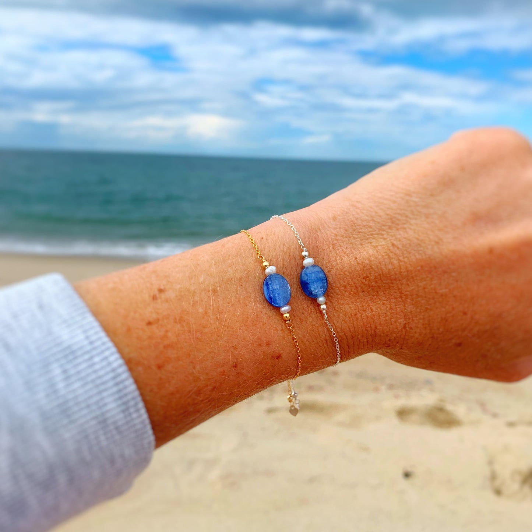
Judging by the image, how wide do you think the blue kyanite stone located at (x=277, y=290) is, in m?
Roughly 0.010 m.
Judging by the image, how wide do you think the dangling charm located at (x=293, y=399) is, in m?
Roughly 0.004 m.
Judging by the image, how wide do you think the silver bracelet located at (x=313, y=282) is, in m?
Roughly 0.010 m.
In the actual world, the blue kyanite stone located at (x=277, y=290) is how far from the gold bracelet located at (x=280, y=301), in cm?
Roughly 0.4 cm.
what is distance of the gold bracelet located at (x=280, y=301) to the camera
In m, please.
Roughly 0.236 m.
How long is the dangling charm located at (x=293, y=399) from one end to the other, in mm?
Roughly 15 mm.
